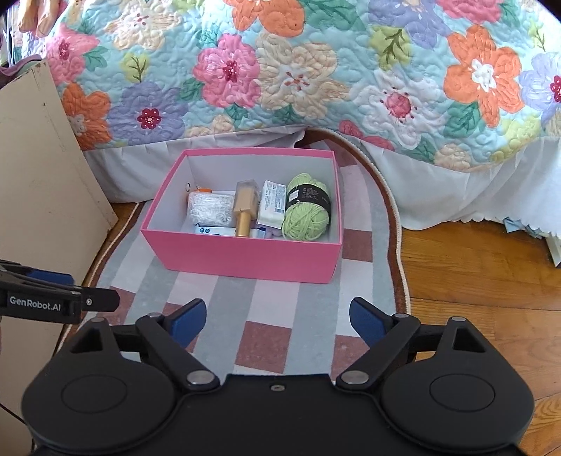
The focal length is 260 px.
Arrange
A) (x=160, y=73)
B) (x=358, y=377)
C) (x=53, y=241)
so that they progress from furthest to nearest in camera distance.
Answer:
(x=160, y=73)
(x=53, y=241)
(x=358, y=377)

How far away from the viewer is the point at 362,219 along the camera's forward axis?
0.479 meters

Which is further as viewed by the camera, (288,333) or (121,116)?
(121,116)

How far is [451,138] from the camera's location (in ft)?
1.004

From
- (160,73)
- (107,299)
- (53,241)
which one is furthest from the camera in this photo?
(160,73)

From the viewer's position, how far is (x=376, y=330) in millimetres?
102

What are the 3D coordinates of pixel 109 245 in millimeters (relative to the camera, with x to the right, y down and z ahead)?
(-349, 7, 461)

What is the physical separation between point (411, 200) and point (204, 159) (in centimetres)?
39.9

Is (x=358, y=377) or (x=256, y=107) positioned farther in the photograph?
(x=256, y=107)

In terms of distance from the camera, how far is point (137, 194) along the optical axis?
0.517 metres

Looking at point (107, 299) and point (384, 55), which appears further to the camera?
point (384, 55)

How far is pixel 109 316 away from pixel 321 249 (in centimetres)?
36.8

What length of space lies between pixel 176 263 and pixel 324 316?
0.247 meters

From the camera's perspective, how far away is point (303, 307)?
385 millimetres

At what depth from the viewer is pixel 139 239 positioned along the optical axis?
1.548 feet

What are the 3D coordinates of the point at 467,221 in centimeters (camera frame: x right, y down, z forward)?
(44.3, -4.8, 49.1)

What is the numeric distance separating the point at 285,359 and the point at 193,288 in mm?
185

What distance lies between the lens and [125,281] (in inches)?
16.19

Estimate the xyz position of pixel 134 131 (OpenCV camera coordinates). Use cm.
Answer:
(-28.7, -22.2, 43.2)

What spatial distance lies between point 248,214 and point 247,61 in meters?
0.264

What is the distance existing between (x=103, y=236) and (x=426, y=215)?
0.657m

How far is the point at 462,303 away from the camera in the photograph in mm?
377

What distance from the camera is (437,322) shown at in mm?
362
